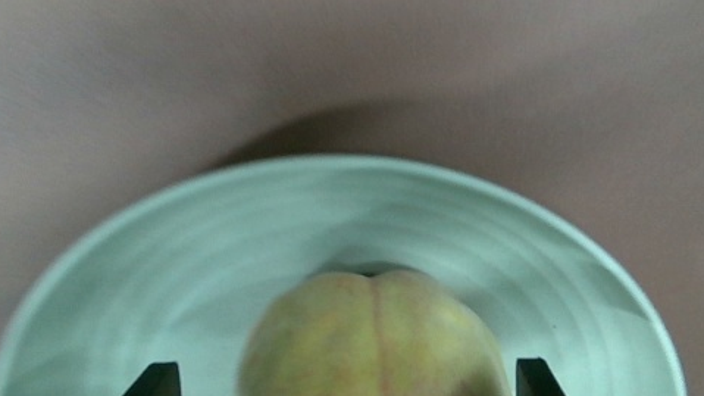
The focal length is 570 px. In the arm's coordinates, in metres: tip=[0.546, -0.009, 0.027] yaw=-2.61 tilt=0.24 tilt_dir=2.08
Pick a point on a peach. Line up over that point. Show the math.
Peach: pixel (372, 392)
Where the gripper would land: (349, 373)
Error right in the picture ≈ 0.006 m
Error up in the picture ≈ 0.009 m, ignoring height (the point only appears below the landing spot because of the viewpoint)
Picture right, in the arm's axes = (cos(yaw), sin(yaw)) = (cos(-2.61), sin(-2.61)) = (-0.862, -0.507)
Picture up, in the arm's axes = (-sin(yaw), cos(yaw)) = (0.507, -0.862)
Move = error right × picture right + error up × picture up = 0.006 × (-0.862, -0.507) + 0.009 × (0.507, -0.862) = (-0.001, -0.011) m
Target = tip + move = (0.546, -0.009) + (-0.001, -0.011) = (0.545, -0.020) m
Distance to move = √((-0.001)² + (-0.011)²) = 0.011 m
Lined up already (within 0.02 m)? 0.011 < 0.02, so yes
